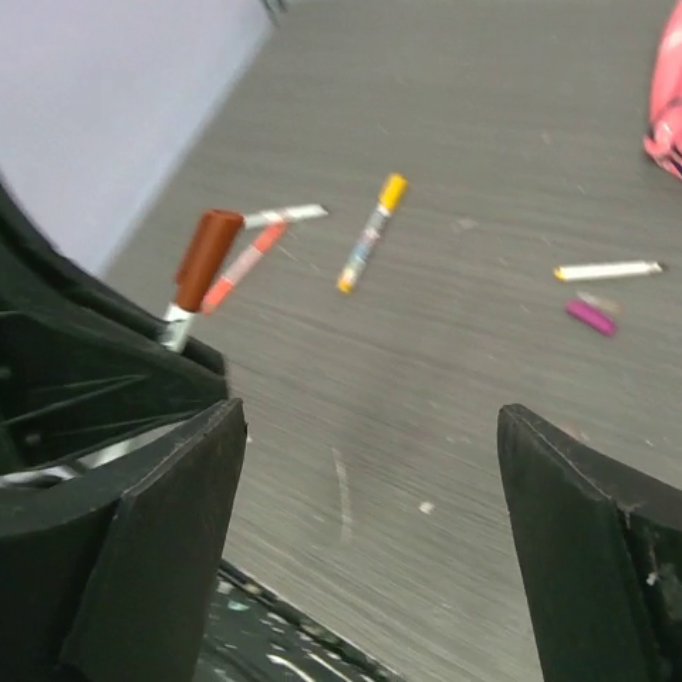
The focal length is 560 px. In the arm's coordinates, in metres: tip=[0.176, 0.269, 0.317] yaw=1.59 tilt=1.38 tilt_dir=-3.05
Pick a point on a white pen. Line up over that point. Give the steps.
White pen: at (632, 269)
Spot straight below the gripper: (522, 560)
Error right in the picture ~ 0.118 m
Error up in the picture ~ 0.221 m
Picture right, in the arm's axes = (cos(yaw), sin(yaw)) = (cos(1.59), sin(1.59)) = (-0.019, 1.000)
Picture up, in the arm's axes = (-sin(yaw), cos(yaw)) = (-1.000, -0.019)
Move = error right * picture right + error up * picture up = 0.118 * (-0.019, 1.000) + 0.221 * (-1.000, -0.019) = (-0.223, 0.114) m
Goal = tip + move = (0.176, 0.269) + (-0.223, 0.114) = (-0.047, 0.383) m
Distance to move = sqrt((-0.223)**2 + 0.114**2) = 0.250 m
Lined up before the move (within 0.02 m)? 0.250 >= 0.02, so no
